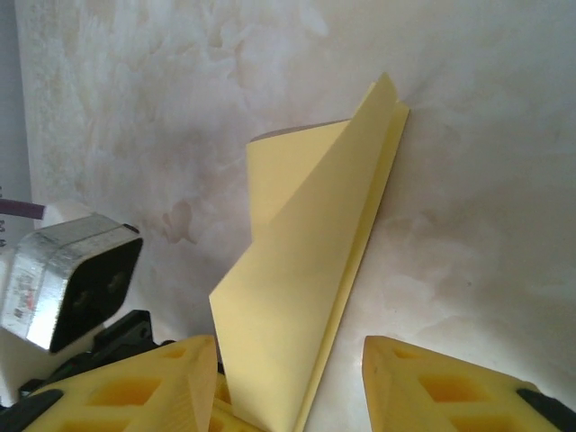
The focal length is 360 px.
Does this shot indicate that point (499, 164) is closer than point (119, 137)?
Yes

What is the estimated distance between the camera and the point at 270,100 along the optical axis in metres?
0.158

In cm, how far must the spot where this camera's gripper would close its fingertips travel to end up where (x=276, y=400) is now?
5.4

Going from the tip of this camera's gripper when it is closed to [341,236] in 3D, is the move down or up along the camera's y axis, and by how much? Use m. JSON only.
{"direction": "up", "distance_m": 0.030}

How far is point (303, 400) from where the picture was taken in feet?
0.468

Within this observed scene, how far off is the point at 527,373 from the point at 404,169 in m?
0.067

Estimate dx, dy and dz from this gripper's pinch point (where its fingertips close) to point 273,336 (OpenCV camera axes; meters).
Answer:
(-0.006, 0.005, 0.030)

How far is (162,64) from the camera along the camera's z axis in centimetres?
22.7

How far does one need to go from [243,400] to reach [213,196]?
0.340 ft

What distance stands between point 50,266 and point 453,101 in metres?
0.141

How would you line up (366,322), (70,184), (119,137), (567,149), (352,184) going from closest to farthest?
1. (567,149)
2. (352,184)
3. (366,322)
4. (119,137)
5. (70,184)

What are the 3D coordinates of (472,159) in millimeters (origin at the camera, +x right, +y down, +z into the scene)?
(52, -17, 100)

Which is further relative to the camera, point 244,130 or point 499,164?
point 244,130

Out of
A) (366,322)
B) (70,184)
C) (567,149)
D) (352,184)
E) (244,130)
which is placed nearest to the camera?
(567,149)

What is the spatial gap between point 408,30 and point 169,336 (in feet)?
0.764

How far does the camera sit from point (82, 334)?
0.145 m

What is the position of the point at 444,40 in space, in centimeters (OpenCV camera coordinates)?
(4.6, -5.3, 10.3)

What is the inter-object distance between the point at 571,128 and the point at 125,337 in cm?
20.4

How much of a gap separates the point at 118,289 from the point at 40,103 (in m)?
0.480

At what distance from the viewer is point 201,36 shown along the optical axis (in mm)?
193

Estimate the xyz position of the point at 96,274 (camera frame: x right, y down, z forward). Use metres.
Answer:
(-0.073, 0.021, 0.135)

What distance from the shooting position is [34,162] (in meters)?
0.555

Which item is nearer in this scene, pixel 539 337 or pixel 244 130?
pixel 539 337

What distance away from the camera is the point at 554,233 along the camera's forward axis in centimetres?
8.7

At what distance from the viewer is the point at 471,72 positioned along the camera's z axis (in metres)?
0.098

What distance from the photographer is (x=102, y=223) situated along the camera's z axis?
147mm

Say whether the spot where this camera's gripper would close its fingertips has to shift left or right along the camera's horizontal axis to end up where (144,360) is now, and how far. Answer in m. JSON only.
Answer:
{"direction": "left", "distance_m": 0.032}
